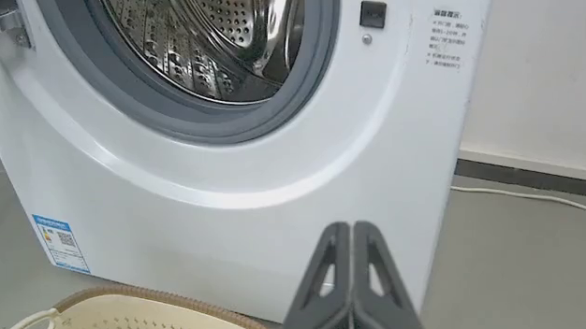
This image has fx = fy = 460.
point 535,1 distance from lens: 80.3 centimeters
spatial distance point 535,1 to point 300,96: 57.8 centimeters
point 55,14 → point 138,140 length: 15.8 centimeters
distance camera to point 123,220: 65.7 centimeters
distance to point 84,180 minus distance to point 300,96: 16.1 centimeters
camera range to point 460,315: 70.3 centimeters
